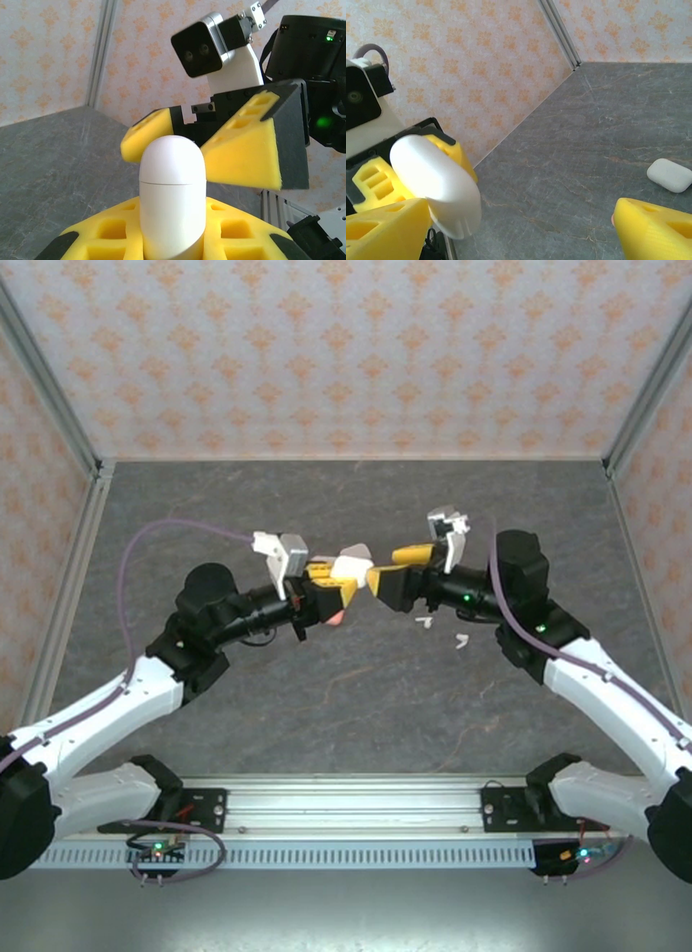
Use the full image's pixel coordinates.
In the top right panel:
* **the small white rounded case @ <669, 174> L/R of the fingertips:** Right
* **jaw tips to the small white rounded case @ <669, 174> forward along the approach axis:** 19.6 centimeters
